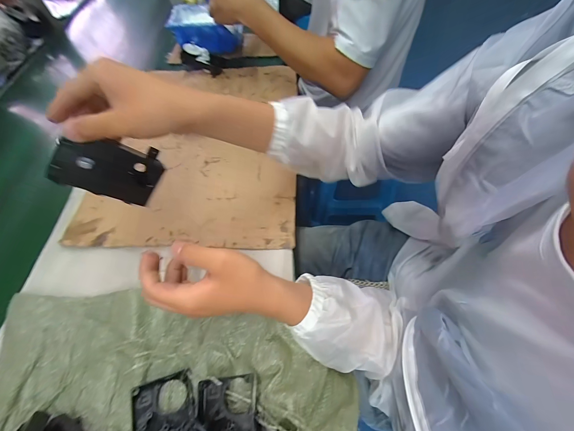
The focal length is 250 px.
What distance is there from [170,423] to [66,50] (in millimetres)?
1355

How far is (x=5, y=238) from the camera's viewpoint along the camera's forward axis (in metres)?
0.861

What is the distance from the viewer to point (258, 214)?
0.426m

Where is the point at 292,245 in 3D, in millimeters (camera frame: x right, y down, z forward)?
(9, 47, 395)

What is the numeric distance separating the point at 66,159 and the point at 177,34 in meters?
0.632

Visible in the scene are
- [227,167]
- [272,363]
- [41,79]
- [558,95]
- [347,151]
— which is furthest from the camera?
[41,79]

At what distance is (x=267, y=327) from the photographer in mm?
324

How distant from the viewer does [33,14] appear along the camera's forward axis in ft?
2.913

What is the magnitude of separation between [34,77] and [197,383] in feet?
4.101

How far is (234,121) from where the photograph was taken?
29.5 centimetres

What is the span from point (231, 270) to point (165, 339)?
0.533 ft

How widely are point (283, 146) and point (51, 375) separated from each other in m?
0.415

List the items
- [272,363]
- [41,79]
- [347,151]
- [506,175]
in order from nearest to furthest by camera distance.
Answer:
[506,175], [272,363], [347,151], [41,79]

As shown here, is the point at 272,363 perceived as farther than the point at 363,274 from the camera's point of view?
No

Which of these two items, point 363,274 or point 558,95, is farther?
point 363,274

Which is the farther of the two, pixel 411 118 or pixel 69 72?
pixel 69 72

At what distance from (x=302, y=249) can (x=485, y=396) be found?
0.413 metres

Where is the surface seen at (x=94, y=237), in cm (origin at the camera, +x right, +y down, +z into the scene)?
(-31.8, 3.6, 41.4)

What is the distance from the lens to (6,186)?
832mm

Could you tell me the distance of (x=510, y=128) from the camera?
0.213m

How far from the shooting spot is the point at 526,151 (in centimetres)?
20.5

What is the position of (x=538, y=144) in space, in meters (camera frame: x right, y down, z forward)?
(0.197, -0.056, 0.197)

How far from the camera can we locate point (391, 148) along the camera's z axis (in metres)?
0.329
